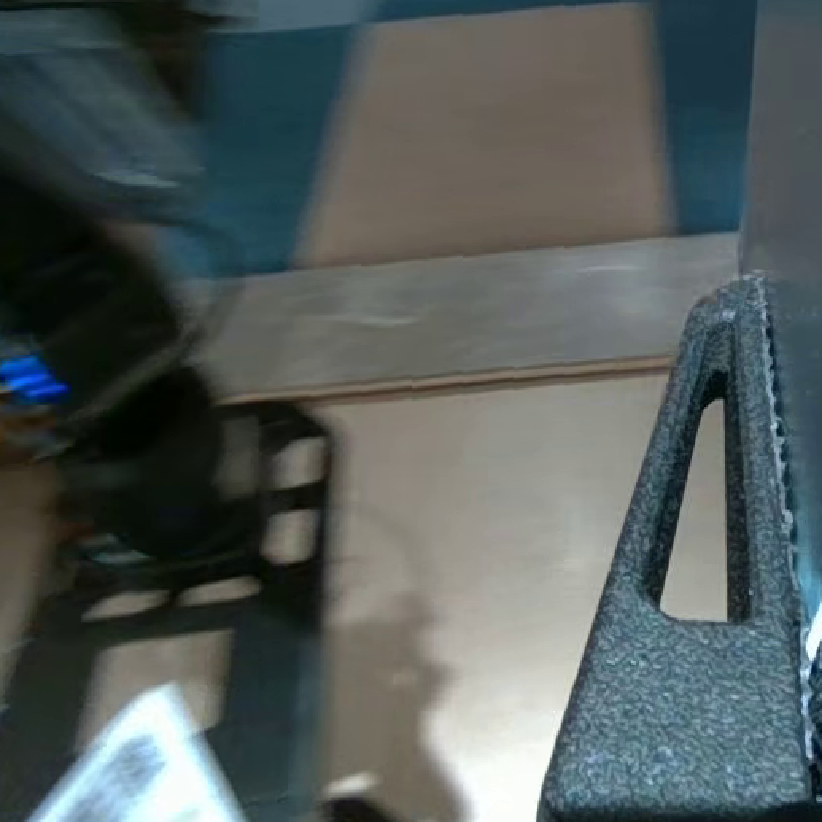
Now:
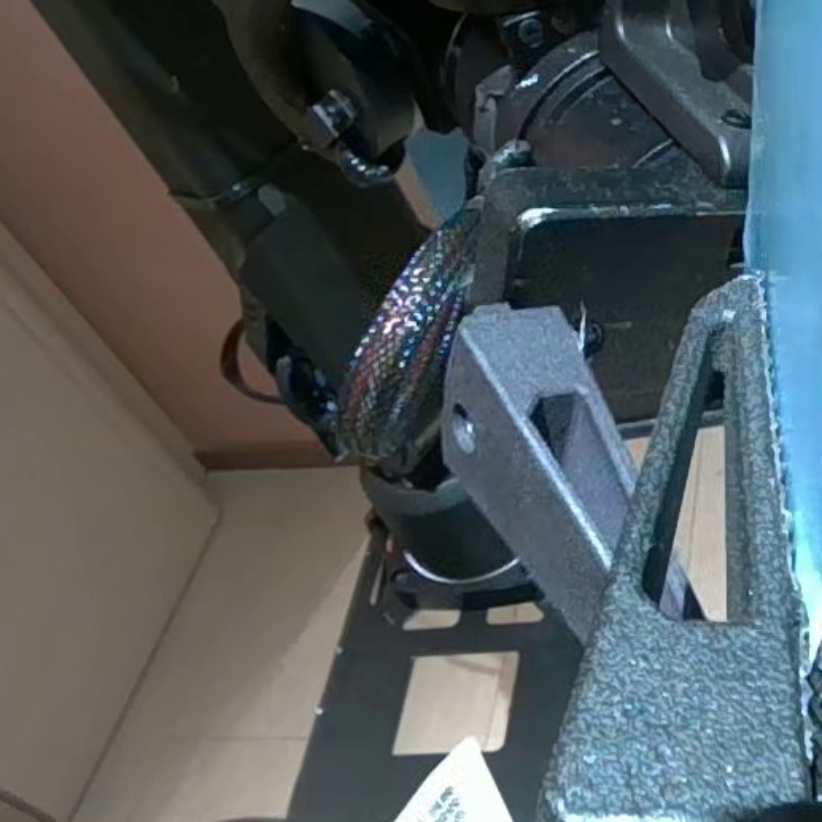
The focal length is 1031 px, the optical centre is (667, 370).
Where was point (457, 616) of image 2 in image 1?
[160, 597]
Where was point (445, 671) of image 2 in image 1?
[146, 656]
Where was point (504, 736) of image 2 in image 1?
[218, 717]
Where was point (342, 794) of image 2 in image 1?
[24, 796]
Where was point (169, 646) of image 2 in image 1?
out of view
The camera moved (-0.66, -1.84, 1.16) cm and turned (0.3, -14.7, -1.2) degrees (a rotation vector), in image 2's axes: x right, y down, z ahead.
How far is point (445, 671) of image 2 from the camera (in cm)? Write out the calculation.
In image 1: (146, 656)
Lens distortion: small
With the camera's turn undone = (146, 656) rotated by (-0.3, 14.7, 1.2) degrees = (440, 629)
Disparity in y = 629 - 671 = -42 px
Pixels from centre = 629 - 370 = 259 px
Depth = (focal length × move down - pixels from centre × move ahead) / disparity = (1031 × (-1.84) - 259 × 1.16) / (-42) = (-1897.04 - 300.44) / (-42) = -2197.48 / (-42) = 52.3 cm
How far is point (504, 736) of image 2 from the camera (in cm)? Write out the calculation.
In image 1: (218, 717)
Lens distortion: small
With the camera's turn undone = (218, 717) rotated by (-0.3, 14.7, 1.2) degrees = (500, 691)
Disparity in y = 691 - 736 = -45 px
Pixels from centre = 691 - 370 = 321 px
Depth = (focal length × move down - pixels from centre × move ahead) / disparity = (1031 × (-1.84) - 321 × 1.16) / (-45) = (-1897.04 - 372.36) / (-45) = -2269.4 / (-45) = 50.4 cm
